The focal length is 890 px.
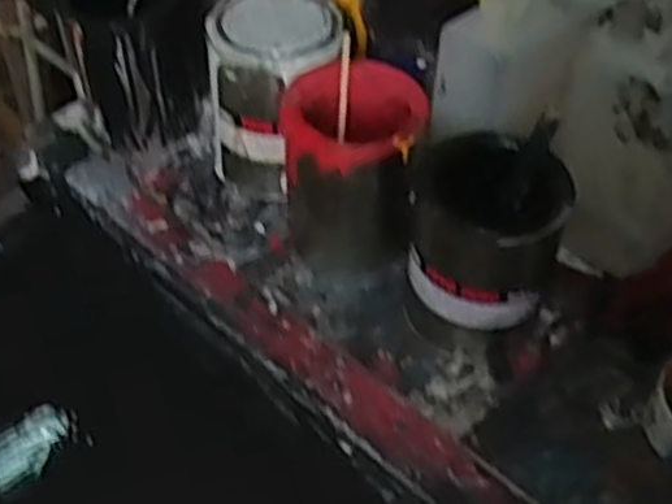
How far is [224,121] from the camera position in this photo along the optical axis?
73.5 centimetres

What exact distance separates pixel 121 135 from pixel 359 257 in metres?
0.245

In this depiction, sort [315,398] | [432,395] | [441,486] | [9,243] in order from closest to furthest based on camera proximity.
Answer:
[441,486] < [315,398] < [432,395] < [9,243]

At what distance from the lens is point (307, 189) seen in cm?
68.2

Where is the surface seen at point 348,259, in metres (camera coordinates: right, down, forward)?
(0.010, 0.006, 0.718)

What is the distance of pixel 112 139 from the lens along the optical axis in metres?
0.793

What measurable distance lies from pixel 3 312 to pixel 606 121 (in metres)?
0.476

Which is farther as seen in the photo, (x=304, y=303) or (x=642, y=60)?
(x=304, y=303)

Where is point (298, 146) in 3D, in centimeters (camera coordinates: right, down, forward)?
(-2.7, -7.7, 65.1)

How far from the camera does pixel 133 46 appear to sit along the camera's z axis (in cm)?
73.1

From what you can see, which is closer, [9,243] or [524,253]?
[524,253]

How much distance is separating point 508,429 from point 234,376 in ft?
0.649

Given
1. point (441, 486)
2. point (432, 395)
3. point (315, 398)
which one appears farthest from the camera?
point (432, 395)

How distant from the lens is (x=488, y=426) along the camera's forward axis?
0.634 meters

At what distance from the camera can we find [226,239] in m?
0.748

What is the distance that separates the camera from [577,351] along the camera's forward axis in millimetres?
676

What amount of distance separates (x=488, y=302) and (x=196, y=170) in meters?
0.313

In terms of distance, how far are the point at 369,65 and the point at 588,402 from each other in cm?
29.7

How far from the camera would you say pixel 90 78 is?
0.767 m

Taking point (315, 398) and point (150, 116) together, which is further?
point (150, 116)

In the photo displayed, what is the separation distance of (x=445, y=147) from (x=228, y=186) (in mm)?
238

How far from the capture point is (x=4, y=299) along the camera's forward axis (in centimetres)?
70.1

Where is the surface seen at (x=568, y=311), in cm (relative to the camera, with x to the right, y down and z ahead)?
(18.3, 4.6, 69.5)
